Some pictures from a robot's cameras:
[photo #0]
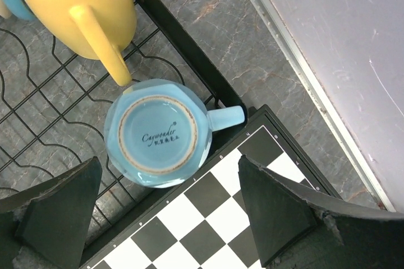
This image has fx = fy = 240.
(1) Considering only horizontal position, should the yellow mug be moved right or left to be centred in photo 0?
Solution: right
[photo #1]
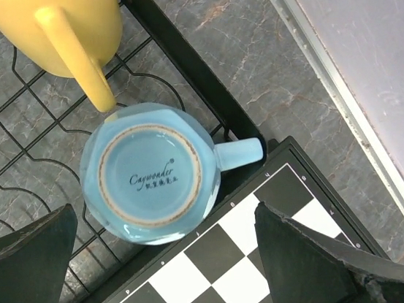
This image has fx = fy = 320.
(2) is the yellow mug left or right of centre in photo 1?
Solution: left
